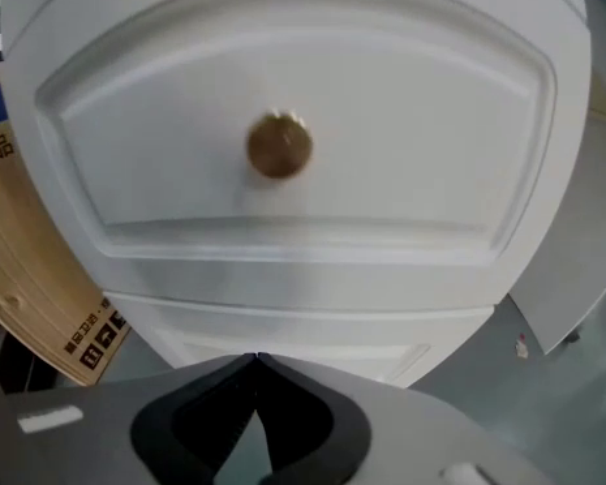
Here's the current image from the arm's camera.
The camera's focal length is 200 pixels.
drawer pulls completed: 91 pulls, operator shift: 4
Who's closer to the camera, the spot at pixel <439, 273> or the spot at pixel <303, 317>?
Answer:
the spot at pixel <439, 273>
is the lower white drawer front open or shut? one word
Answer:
shut
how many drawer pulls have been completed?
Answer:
91 pulls
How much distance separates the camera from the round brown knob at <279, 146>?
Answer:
~62 millimetres
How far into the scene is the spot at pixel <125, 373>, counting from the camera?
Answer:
~280 millimetres
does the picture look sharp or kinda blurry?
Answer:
kinda blurry
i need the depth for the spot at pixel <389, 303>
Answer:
~127 millimetres
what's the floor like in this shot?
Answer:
smooth, greyish green floor
